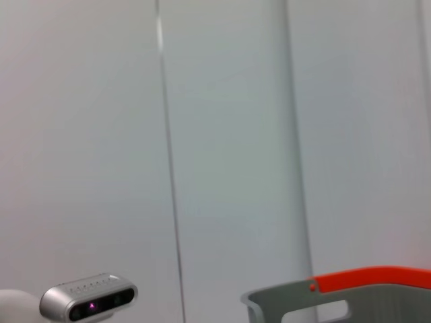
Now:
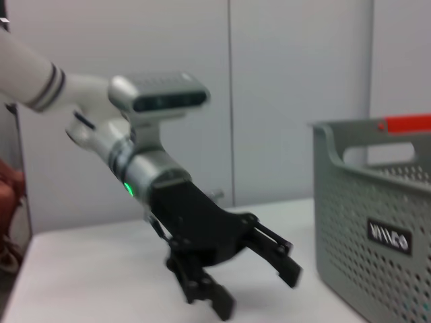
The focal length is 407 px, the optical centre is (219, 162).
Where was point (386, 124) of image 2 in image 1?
[317, 283]
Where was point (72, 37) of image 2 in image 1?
[16, 204]
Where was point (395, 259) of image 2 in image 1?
out of view
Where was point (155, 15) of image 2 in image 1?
[100, 177]
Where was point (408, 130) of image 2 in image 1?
[338, 287]
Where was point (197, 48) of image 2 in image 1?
[142, 203]
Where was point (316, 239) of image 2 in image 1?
out of view
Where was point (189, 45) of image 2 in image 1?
[134, 201]
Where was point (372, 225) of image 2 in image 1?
out of view
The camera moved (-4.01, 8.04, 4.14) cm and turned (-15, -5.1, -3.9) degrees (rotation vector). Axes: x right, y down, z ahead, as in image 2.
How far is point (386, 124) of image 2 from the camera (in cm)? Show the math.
In image 1: (317, 283)
Lens distortion: small
With the camera's turn undone = (317, 283) rotated by (15, 5.1, 3.9) degrees = (346, 182)
Parallax in y = 182 − 124 = 58 px
Pixels from centre = 182 − 162 = 20 px
Depth = (focal length × move down − pixels from centre × move ahead) / parallax = (407 × 8.04 − 20 × 4.14) / 58 = (3272.28 − 82.8) / 58 = 3189.48 / 58 = 55.0 cm
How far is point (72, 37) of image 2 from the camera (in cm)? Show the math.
In image 1: (16, 204)
Lens distortion: small
With the camera's turn undone = (16, 204) rotated by (15, 5.1, 3.9) degrees = (59, 85)
Parallax in y = 85 − 37 = 48 px
Pixels from centre = 85 − 162 = -77 px
Depth = (focal length × move down − pixels from centre × move ahead) / parallax = (407 × 8.04 − (-77) × 4.14) / 48 = (3272.28 − (-318.78)) / 48 = 3591.06 / 48 = 74.8 cm
